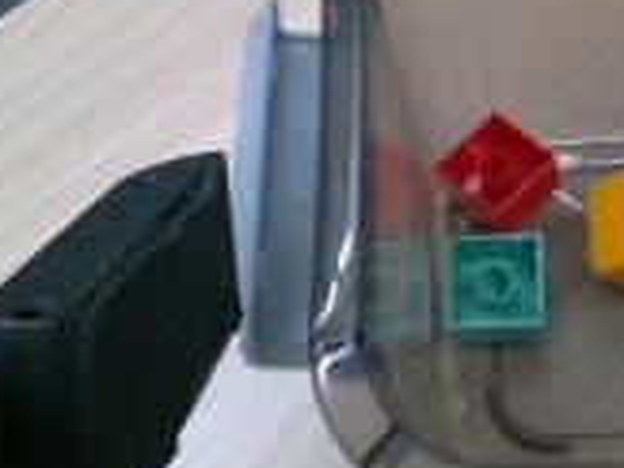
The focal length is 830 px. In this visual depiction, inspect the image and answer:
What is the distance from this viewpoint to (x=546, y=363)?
10.90 inches

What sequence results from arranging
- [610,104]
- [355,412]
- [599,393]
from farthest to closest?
[610,104], [599,393], [355,412]

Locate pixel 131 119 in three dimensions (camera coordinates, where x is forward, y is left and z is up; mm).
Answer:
(355, 72, 47)

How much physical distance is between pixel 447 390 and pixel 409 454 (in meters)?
0.129

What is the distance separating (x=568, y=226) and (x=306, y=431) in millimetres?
117

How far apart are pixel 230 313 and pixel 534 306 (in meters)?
0.187

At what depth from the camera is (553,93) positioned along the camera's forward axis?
11.23 inches

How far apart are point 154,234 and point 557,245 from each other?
0.233 m

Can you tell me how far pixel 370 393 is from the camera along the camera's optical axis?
158 mm

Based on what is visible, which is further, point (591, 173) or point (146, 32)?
point (146, 32)

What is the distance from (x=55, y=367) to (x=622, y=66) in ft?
0.813

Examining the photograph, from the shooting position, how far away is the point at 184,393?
0.089 meters

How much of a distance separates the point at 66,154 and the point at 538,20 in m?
0.200

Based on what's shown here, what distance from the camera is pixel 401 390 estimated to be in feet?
0.566

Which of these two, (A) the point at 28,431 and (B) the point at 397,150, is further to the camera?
(B) the point at 397,150

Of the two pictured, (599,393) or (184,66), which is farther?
(184,66)

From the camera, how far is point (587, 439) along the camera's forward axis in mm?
265

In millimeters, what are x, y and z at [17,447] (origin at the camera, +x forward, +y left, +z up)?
(74, 23, -17)

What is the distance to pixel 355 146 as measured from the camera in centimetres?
18.3

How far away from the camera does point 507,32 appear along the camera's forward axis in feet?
0.832

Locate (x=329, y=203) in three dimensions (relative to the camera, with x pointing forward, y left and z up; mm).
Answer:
(178, -4, 7)

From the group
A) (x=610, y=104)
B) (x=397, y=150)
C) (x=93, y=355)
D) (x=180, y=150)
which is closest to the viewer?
(x=93, y=355)

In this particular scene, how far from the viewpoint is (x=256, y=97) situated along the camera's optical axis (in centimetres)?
19.8
